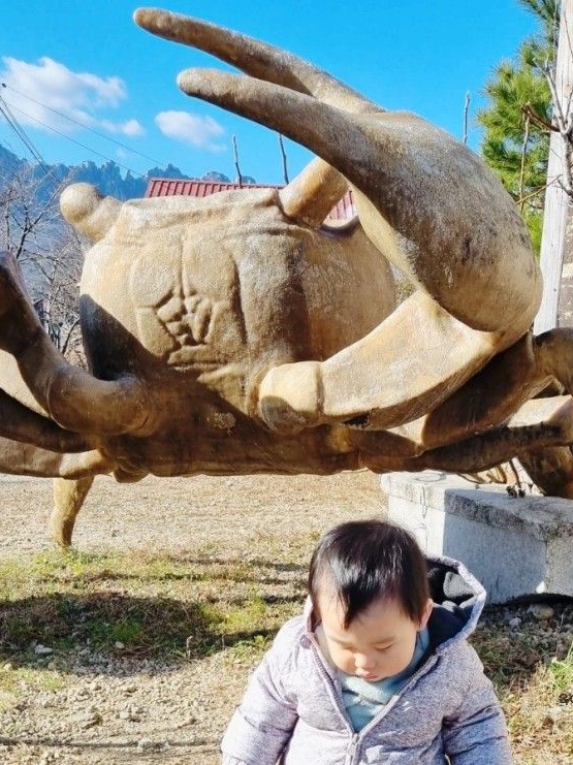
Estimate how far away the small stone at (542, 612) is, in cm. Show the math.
Edge pixels: (527, 611), (554, 613)
Physical size: about 11.3 cm
Size in pixels = sqrt((554 - 527)^2 + (613 - 611)^2) = 27 px
Focal length: about 780 px
Distance from the camera = focal length * physical size / size in pixels = 780 * 11.3 / 27 = 326.4 cm
